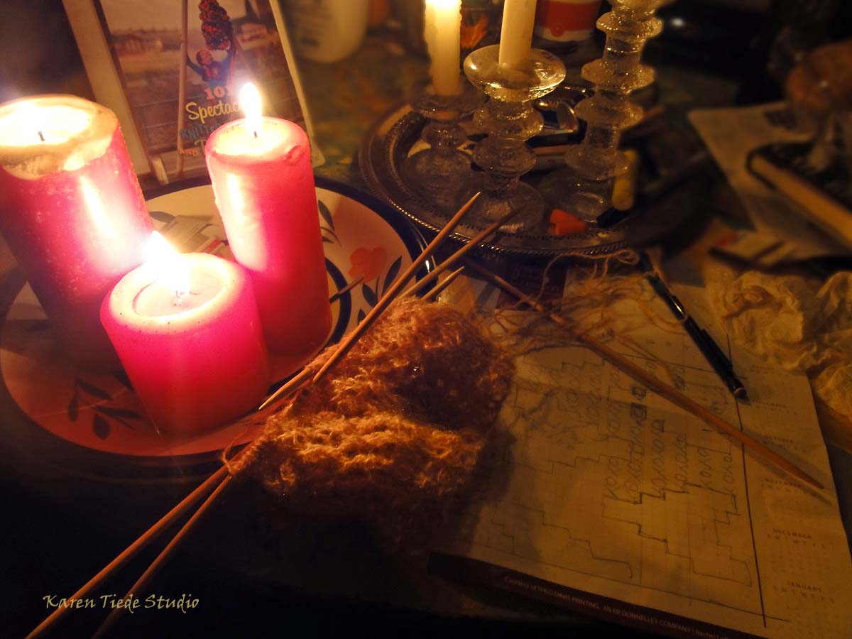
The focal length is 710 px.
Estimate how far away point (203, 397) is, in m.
0.387
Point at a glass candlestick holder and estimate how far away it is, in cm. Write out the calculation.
Location: (508, 135)
Edge pixels: (498, 46), (505, 230)
Size in the image = √((505 − 498)² + (230 − 46)²) = 184 px
True size ≈ 13.5 cm
Distance = focal length × true size / size in the image = 710 × 13.5 / 184 = 52.1 cm
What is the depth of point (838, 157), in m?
0.686
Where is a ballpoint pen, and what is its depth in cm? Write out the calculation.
Location: (695, 332)
Edge pixels: (639, 257), (746, 400)
Size in the image = √((746 − 639)² + (400 − 257)²) = 179 px
True size ≈ 12.0 cm
Distance = focal length × true size / size in the image = 710 × 12.0 / 179 = 47.6 cm
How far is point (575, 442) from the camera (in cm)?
42.5
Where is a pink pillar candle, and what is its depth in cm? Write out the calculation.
Location: (274, 226)
Edge pixels: (243, 119), (305, 353)
Size in the image = √((305 − 243)² + (353 − 119)²) = 242 px
True size ≈ 13.4 cm
Distance = focal length × true size / size in the image = 710 × 13.4 / 242 = 39.3 cm
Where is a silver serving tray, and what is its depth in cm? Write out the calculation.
Location: (525, 243)
Edge pixels: (358, 158), (660, 238)
Size in the image = √((660 − 358)² + (238 − 158)²) = 312 px
True size ≈ 25.0 cm
Distance = focal length × true size / size in the image = 710 × 25.0 / 312 = 56.9 cm
